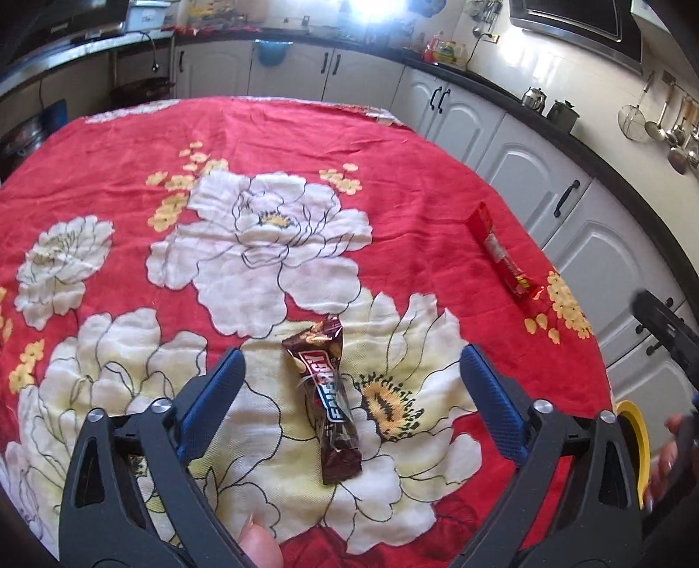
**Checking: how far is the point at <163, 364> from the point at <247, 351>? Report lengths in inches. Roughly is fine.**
2 in

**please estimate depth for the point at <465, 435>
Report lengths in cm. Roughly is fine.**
13 cm

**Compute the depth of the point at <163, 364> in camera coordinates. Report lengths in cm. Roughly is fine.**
11 cm

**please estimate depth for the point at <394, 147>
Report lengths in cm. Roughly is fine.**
36 cm

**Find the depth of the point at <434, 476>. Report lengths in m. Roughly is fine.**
0.11 m

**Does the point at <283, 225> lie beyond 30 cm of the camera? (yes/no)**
No

